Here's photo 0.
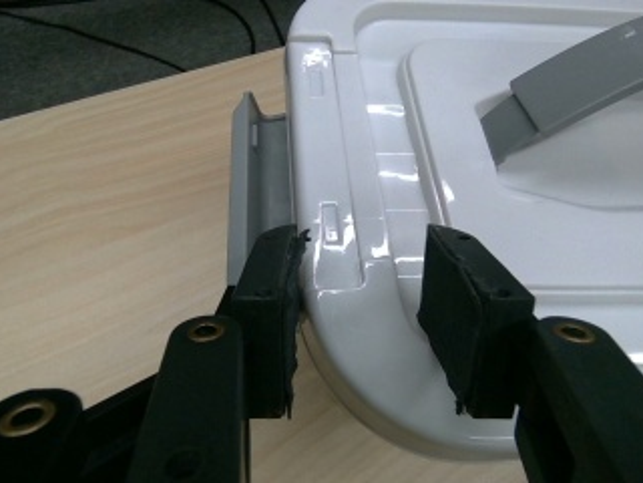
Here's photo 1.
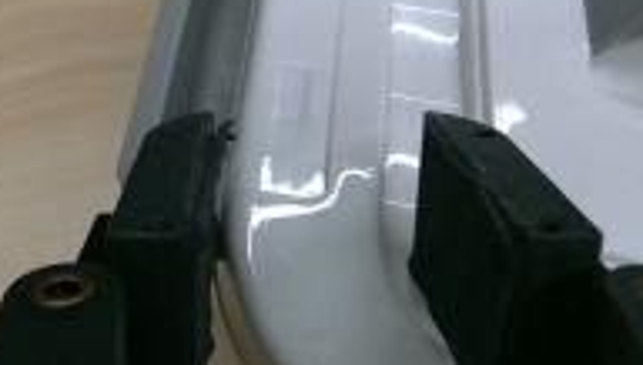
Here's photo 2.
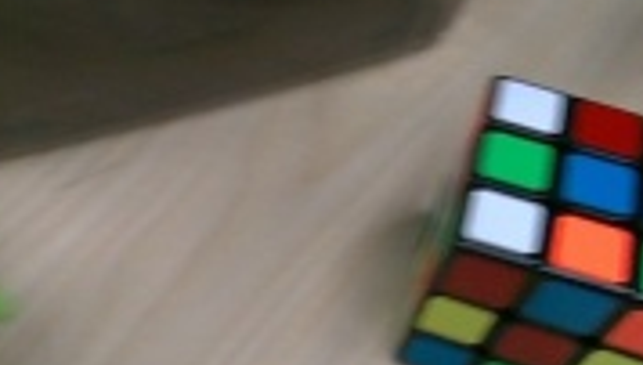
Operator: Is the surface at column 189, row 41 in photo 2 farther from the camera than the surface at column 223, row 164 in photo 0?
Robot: nope
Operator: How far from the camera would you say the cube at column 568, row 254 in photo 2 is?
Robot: 17.6 cm
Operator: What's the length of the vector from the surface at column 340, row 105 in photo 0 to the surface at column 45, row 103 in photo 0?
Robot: 122.1 cm
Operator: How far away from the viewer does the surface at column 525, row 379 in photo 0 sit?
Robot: 7.3 cm
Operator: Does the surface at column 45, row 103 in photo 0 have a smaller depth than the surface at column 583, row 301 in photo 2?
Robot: nope
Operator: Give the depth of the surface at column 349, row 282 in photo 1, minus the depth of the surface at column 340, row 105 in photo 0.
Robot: -6.2 cm
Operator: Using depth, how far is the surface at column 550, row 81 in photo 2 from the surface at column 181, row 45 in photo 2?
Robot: 13.9 cm
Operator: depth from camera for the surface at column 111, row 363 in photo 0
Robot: 22.1 cm
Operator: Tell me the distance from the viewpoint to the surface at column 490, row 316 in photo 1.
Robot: 8.1 cm
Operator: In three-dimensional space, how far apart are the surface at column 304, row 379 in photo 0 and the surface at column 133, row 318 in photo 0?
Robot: 9.6 cm
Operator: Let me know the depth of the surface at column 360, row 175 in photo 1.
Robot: 11.9 cm
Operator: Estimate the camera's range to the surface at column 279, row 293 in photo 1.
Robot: 10.0 cm
